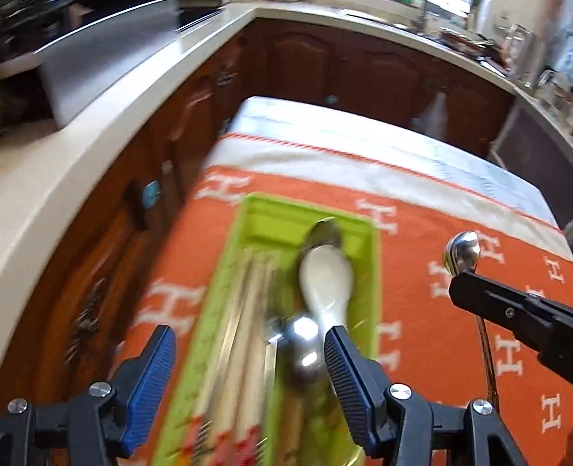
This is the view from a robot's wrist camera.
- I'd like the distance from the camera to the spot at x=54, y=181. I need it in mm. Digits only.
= 173
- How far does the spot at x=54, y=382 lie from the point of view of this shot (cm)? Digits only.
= 19.8
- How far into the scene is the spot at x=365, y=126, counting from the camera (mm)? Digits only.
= 479
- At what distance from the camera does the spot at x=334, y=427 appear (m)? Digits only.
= 0.177
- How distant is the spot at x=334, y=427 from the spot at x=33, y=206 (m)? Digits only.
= 0.267
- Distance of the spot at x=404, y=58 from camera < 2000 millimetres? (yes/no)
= Yes
